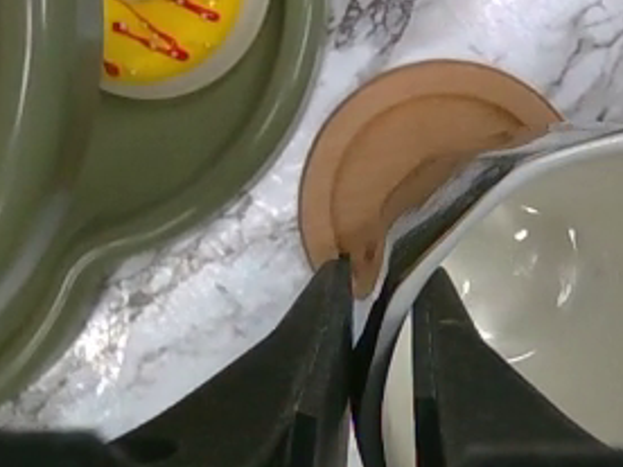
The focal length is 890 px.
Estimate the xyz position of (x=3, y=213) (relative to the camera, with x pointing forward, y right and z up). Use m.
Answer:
(0.137, -0.045, 0.003)

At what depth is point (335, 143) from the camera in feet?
0.884

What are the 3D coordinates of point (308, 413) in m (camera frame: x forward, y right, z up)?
(0.089, 0.000, -0.018)

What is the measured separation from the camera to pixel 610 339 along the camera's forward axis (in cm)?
17.4

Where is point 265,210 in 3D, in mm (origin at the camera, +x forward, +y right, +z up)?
(280, -14, 7)

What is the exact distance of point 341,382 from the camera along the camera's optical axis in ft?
0.388

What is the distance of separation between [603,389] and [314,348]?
0.294 feet

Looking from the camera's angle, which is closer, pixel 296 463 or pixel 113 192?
pixel 296 463

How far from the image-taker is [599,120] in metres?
0.270

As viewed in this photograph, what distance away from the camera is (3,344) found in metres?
0.279

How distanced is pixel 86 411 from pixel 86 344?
21mm

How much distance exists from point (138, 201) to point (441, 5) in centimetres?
11.0

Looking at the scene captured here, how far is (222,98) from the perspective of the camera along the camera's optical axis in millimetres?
268

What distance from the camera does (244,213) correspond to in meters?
0.281

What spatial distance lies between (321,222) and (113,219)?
2.42 inches

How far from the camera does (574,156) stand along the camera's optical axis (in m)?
0.118

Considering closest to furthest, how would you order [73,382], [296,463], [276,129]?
[296,463] < [276,129] < [73,382]

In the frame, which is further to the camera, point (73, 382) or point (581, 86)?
point (73, 382)

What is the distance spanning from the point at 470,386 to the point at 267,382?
0.022 m

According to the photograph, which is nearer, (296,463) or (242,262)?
(296,463)

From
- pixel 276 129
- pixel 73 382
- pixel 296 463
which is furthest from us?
pixel 73 382

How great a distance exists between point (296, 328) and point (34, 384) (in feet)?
0.656

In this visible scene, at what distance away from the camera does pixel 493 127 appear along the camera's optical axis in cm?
26.5
